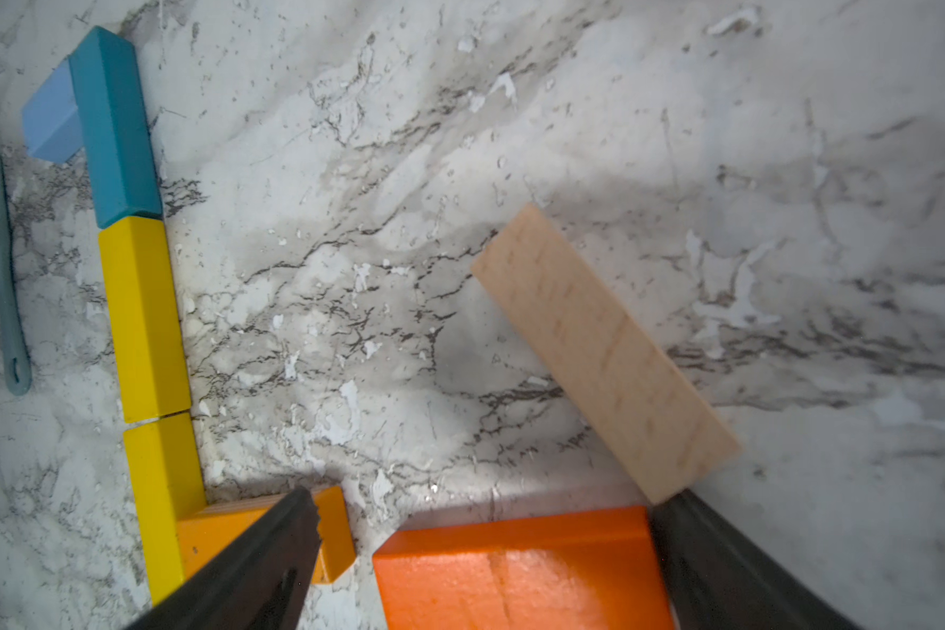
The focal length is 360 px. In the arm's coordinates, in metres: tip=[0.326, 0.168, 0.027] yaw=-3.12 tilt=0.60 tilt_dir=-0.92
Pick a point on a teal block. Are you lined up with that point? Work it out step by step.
Teal block: at (105, 72)
Spot straight below the gripper: (506, 475)
Error right in the image ≈ -0.201 m
Error up in the image ≈ 0.159 m
Image right, in the arm's axes = (cos(yaw), sin(yaw)) = (cos(-3.12), sin(-3.12)) = (-1.000, -0.022)
Image up, in the arm's axes = (-sin(yaw), cos(yaw)) = (0.022, -1.000)
Move = error right * image right + error up * image up = -0.201 * (-1.000, -0.022) + 0.159 * (0.022, -1.000) = (0.204, -0.155) m
Goal = tip + move = (0.326, 0.168) + (0.204, -0.155) = (0.530, 0.013) m
Distance to move = sqrt(0.204^2 + (-0.155)^2) = 0.256 m
Lined up (within 0.02 m)? 0.256 >= 0.02, so no
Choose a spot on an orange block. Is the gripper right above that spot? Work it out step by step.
Orange block: at (566, 571)
Spot straight below the gripper: (506, 475)
Error right in the image ≈ 0.022 m
Error up in the image ≈ -0.013 m
Image right, in the arm's axes = (cos(yaw), sin(yaw)) = (cos(-3.12), sin(-3.12)) = (-1.000, -0.022)
Image up, in the arm's axes = (-sin(yaw), cos(yaw)) = (0.022, -1.000)
Move = error right * image right + error up * image up = 0.022 * (-1.000, -0.022) + (-0.013) * (0.022, -1.000) = (-0.022, 0.013) m
Goal = tip + move = (0.326, 0.168) + (-0.022, 0.013) = (0.304, 0.181) m
Distance to move = sqrt((-0.022)^2 + 0.013^2) = 0.026 m
Lined up (within 0.02 m)? 0.026 >= 0.02, so no
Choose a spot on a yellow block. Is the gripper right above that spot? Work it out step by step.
Yellow block: at (133, 240)
Spot straight below the gripper: (506, 475)
Error right in the image ≈ -0.181 m
Error up in the image ≈ 0.081 m
Image right, in the arm's axes = (cos(yaw), sin(yaw)) = (cos(-3.12), sin(-3.12)) = (-1.000, -0.022)
Image up, in the arm's axes = (-sin(yaw), cos(yaw)) = (0.022, -1.000)
Move = error right * image right + error up * image up = -0.181 * (-1.000, -0.022) + 0.081 * (0.022, -1.000) = (0.183, -0.077) m
Goal = tip + move = (0.326, 0.168) + (0.183, -0.077) = (0.509, 0.091) m
Distance to move = sqrt(0.183^2 + (-0.077)^2) = 0.199 m
Lined up (within 0.02 m)? 0.199 >= 0.02, so no
